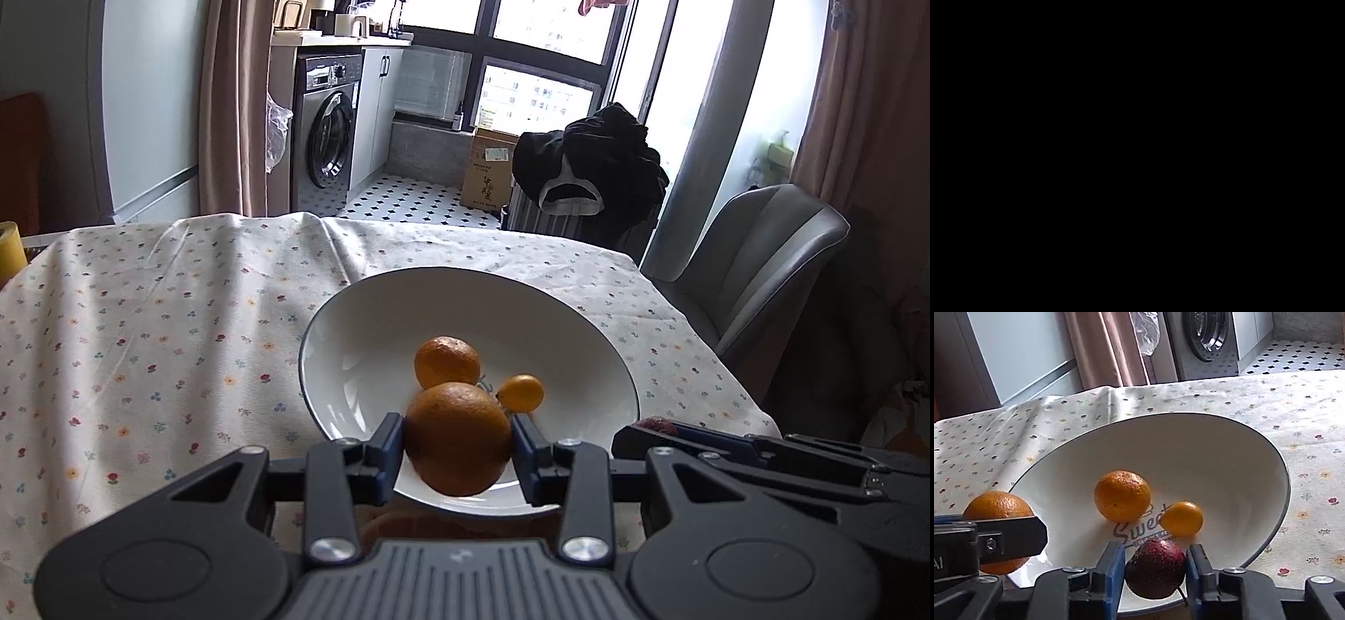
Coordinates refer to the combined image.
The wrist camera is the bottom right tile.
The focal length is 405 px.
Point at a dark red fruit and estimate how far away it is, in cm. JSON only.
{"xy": [1153, 566], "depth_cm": 12.4}
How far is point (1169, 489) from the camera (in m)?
0.31
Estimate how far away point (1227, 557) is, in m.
0.22
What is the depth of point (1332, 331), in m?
2.39
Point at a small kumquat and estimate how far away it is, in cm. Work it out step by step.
Location: (1182, 518)
Opposite edges: (1169, 506), (1196, 532)
Span in pixels = sqrt((1196 - 1169)**2 + (532 - 506)**2) = 37 px
Actual span ~ 2.5 cm
Depth = focal length * actual span / span in pixels = 405 * 2.5 / 37 = 27.4 cm
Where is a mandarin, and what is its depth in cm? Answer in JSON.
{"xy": [1122, 495], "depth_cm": 27.5}
